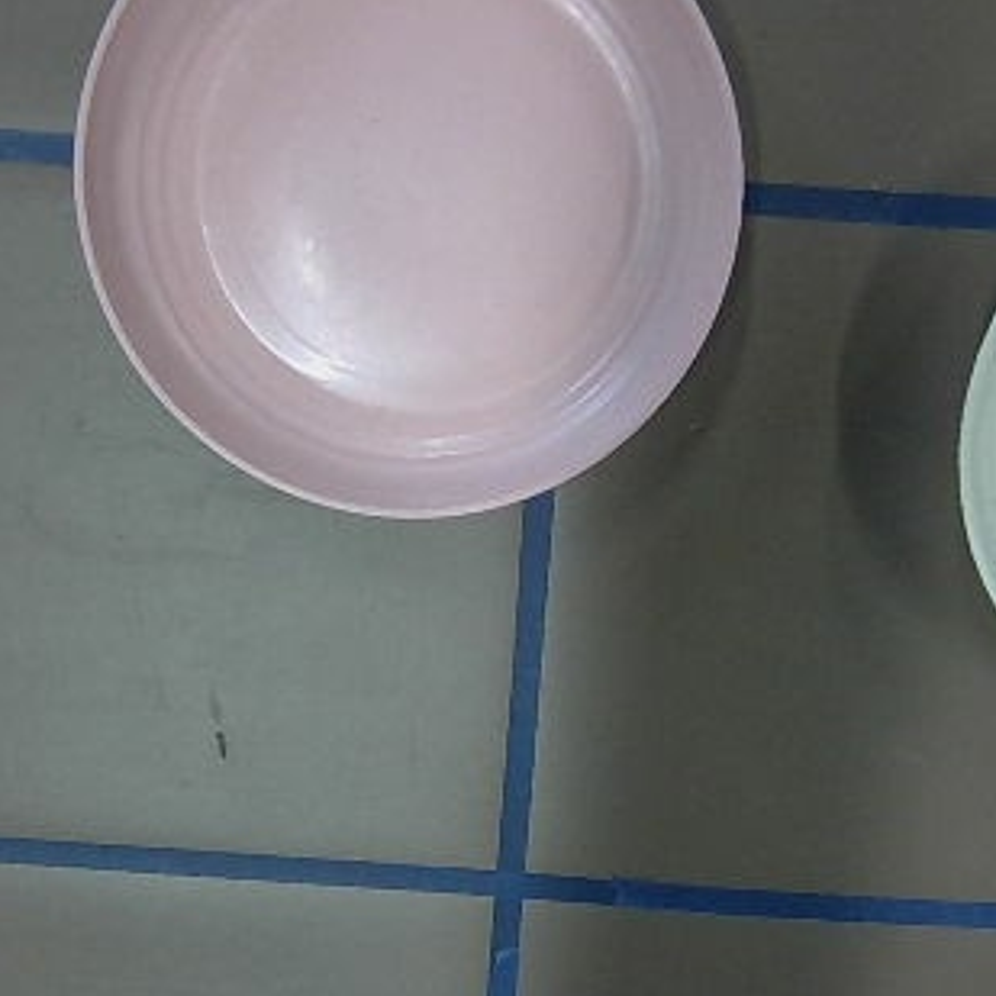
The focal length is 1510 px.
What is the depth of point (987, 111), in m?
0.458
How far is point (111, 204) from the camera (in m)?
0.463
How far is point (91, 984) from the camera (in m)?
0.532
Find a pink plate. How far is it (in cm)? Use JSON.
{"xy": [410, 169], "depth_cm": 46.2}
